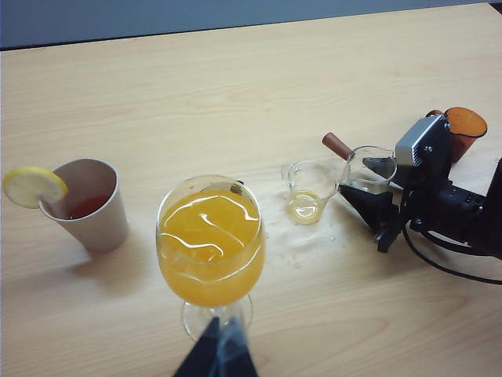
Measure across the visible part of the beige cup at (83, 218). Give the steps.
Real span: about 10.1 cm
Endpoints: (73, 160), (90, 250)
Span in the image = sqrt((90 - 73)^2 + (250 - 160)^2) = 92 px
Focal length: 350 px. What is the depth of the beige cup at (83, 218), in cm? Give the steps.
Distance from the camera = focal length * real span / span in the image = 350 * 10.1 / 92 = 38.4 cm
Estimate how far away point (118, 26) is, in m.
0.647
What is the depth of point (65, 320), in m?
0.371
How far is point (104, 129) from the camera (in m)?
0.524
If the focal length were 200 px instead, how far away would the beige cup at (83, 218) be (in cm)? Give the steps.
Distance from the camera = focal length * real span / span in the image = 200 * 10.1 / 92 = 22.0 cm
